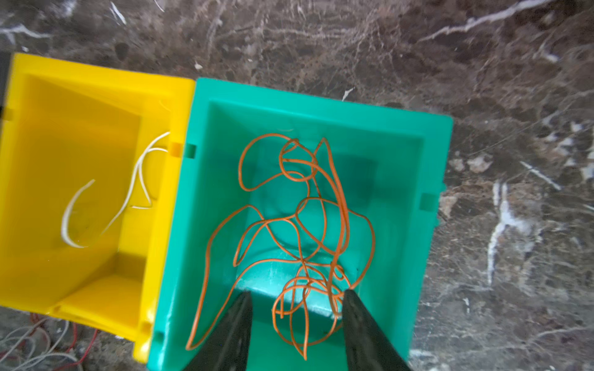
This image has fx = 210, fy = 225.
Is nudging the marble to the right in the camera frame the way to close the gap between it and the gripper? No
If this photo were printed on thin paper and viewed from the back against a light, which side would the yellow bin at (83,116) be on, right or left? Right
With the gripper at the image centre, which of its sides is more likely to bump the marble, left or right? Right
